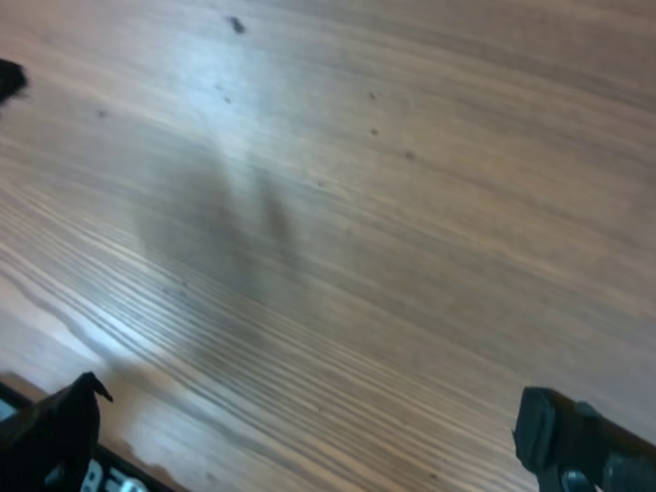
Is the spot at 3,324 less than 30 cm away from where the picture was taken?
No
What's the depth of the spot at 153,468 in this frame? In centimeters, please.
The estimated depth of the spot at 153,468 from the camera is 46.6 cm.
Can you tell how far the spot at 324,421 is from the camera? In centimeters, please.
The estimated depth of the spot at 324,421 from the camera is 42.0 cm.
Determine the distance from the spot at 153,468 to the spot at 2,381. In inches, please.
The distance of the spot at 153,468 from the spot at 2,381 is about 8.7 in.
